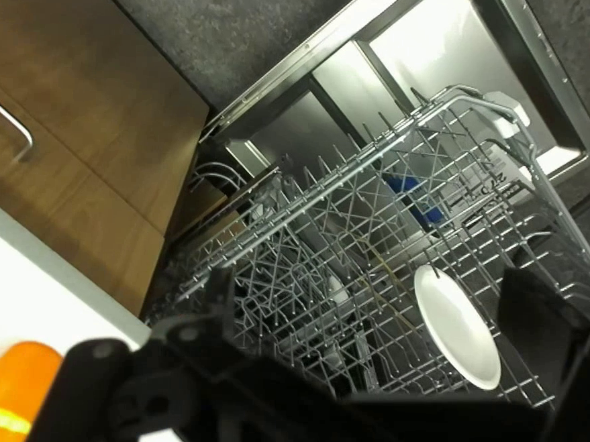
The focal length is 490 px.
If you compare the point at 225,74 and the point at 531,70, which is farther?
the point at 225,74

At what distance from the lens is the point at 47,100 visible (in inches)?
22.60

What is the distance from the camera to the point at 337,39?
967 millimetres

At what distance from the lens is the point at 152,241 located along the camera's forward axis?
57.3cm

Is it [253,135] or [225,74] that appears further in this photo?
[225,74]

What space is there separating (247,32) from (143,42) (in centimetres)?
25.9

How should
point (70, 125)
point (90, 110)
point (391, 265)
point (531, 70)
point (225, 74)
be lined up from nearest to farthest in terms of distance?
point (70, 125)
point (90, 110)
point (391, 265)
point (531, 70)
point (225, 74)

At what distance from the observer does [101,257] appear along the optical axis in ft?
1.566

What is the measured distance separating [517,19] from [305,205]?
0.669 metres

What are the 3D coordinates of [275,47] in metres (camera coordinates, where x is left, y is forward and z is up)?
(0.049, 1.192, 0.419)

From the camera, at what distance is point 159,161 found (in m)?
0.728

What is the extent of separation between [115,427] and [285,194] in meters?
0.629

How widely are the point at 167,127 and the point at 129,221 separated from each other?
327 millimetres

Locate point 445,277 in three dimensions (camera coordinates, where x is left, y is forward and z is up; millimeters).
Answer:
(-222, 744, -84)

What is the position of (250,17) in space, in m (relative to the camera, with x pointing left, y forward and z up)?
(0.107, 1.158, 0.481)

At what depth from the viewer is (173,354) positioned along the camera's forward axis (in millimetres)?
109

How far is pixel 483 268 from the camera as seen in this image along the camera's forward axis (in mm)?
738

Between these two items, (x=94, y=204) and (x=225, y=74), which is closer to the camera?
(x=94, y=204)

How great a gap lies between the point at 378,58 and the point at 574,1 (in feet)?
1.709

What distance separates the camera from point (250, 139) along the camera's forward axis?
3.525 ft

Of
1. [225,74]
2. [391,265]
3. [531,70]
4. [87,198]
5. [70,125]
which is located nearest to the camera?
[87,198]

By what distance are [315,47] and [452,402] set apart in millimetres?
952

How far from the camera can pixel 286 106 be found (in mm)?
1039
